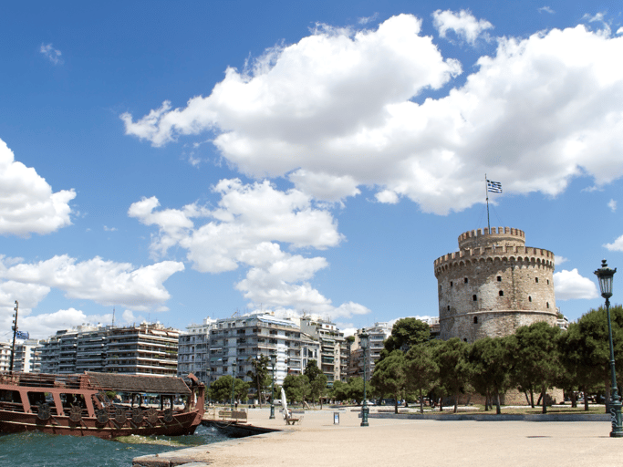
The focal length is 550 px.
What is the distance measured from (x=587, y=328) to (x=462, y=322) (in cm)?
2942

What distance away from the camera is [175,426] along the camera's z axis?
34.5m

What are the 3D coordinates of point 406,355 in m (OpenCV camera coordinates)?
(8.03, 10.32, 46.63)

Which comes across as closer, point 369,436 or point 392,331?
point 369,436

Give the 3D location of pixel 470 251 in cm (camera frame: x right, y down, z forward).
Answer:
(1725, 194, 6000)

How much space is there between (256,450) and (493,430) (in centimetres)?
1154

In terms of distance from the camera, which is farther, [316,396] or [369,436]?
[316,396]

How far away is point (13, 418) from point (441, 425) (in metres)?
23.1

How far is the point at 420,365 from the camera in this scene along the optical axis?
40.4 metres

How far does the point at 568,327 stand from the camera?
3296cm

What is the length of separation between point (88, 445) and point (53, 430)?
3.92 metres

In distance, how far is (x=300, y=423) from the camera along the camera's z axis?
31.8 meters

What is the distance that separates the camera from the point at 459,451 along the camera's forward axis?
45.6ft

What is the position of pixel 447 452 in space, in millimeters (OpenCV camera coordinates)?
(3380, 5461, 13723)

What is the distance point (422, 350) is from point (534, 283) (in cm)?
2160

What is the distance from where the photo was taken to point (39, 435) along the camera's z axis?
2952 centimetres

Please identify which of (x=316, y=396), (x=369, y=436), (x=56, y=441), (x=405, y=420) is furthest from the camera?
(x=316, y=396)

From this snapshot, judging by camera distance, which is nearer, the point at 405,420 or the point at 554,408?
the point at 405,420

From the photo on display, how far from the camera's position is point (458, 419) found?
33.5 metres

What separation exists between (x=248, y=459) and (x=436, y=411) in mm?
38098

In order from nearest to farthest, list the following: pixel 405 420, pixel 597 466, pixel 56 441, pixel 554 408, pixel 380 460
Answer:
pixel 597 466 → pixel 380 460 → pixel 56 441 → pixel 405 420 → pixel 554 408

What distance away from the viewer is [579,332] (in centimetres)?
3139

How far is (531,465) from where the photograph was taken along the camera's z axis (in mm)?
10842
